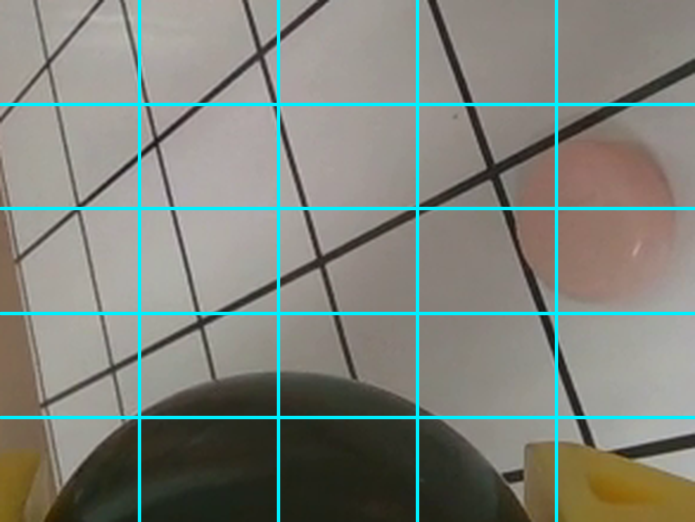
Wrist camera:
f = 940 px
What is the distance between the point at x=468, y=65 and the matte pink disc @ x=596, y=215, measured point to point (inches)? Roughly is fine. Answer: ~3 inches.
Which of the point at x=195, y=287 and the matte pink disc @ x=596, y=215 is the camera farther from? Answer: The point at x=195, y=287.
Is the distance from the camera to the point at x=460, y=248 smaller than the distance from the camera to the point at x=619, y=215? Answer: Nope.
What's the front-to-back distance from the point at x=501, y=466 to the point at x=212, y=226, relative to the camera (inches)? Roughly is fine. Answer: ~5 inches.
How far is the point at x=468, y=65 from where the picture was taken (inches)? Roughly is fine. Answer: ~13 inches.
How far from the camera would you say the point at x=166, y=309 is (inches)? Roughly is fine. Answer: ~20 inches.
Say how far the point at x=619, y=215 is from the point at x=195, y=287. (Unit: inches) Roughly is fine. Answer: ~10 inches.
